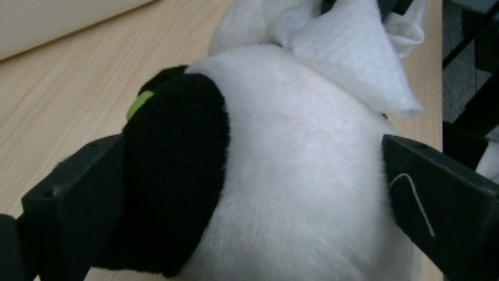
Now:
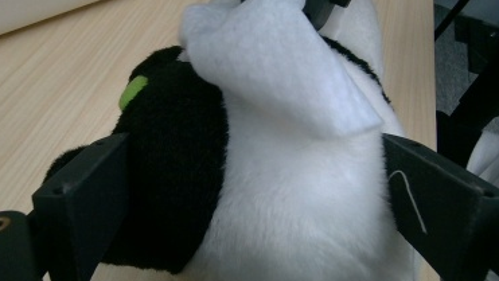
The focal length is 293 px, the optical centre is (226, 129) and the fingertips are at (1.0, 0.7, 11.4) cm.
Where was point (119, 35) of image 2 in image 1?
[129, 53]
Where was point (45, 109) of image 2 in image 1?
[60, 131]
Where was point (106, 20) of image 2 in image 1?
[117, 38]
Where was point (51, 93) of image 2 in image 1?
[66, 114]
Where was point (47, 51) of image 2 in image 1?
[60, 71]
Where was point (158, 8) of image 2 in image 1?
[167, 24]
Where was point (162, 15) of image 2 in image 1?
[171, 32]
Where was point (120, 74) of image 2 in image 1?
[131, 93]
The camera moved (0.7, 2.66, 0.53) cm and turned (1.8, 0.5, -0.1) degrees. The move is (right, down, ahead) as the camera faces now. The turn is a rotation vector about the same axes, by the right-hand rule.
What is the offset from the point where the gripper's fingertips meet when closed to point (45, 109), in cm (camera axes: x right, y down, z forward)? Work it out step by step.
Match in image 1: (60, 131)
Lens distortion: small
Corrected for the turn = (60, 131) rotated by (-1.8, -0.5, 0.1) degrees = (56, 140)
Disparity in y = 140 - 109 = 31 px
Pixels from centre = 140 - 129 = 11 px
Depth = (focal length × move down - pixels from centre × move ahead) / disparity = (293 × 2.66 - 11 × 0.53) / 31 = (779.38 - 5.83) / 31 = 773.55 / 31 = 25.0 cm
Right of the camera = (x - centre x) × depth / focal length = (45 - 226) × 25.0 / 293 = -15.4 cm
Down from the camera = (y - centre y) × depth / focal length = (109 - 129) × 25.0 / 293 = -1.7 cm
From the fingertips = (right, down, depth) - fingertips = (-15.4, -1.7, 25.0) - (1.0, 0.7, 11.4) = (-16.4, -2.4, 13.6) cm
Between the fingers? no
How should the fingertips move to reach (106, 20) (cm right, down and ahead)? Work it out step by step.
Match in image 1: (117, 38)
Lens distortion: small
Corrected for the turn = (117, 38) rotated by (-1.8, -0.5, 0.1) degrees = (115, 48)
Disparity in y = 48 - 20 = 28 px
Pixels from centre = 48 - 129 = -81 px
Depth = (focal length × move down - pixels from centre × move ahead) / disparity = (293 × 2.66 - (-81) × 0.53) / 28 = (779.38 - (-42.93)) / 28 = 822.31 / 28 = 29.4 cm
Right of the camera = (x - centre x) × depth / focal length = (106 - 226) × 29.4 / 293 = -12.0 cm
Down from the camera = (y - centre y) × depth / focal length = (20 - 129) × 29.4 / 293 = -10.9 cm
From the fingertips = (right, down, depth) - fingertips = (-12.0, -10.9, 29.4) - (1.0, 0.7, 11.4) = (-13.0, -11.6, 18.0) cm
Between the fingers? no
